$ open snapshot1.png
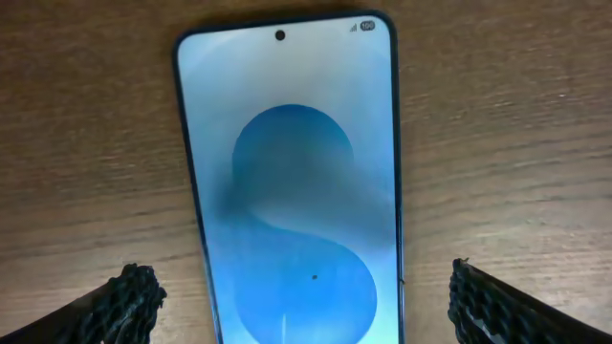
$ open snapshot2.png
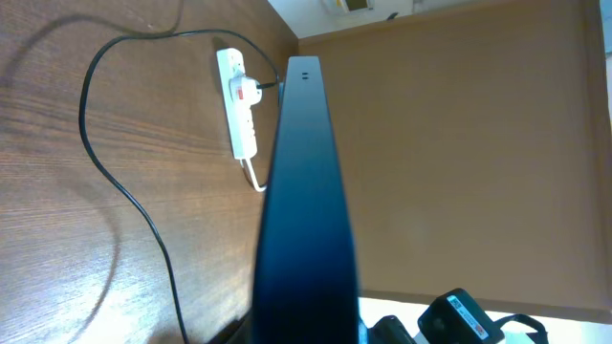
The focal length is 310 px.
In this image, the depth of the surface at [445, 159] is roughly 33.7 inches.
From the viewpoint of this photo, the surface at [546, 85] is 30.5 inches away.
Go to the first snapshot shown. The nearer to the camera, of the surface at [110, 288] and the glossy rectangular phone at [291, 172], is the surface at [110, 288].
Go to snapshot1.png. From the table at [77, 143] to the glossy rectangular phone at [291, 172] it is 3.5 inches.
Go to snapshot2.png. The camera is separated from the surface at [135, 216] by 14.9 inches.
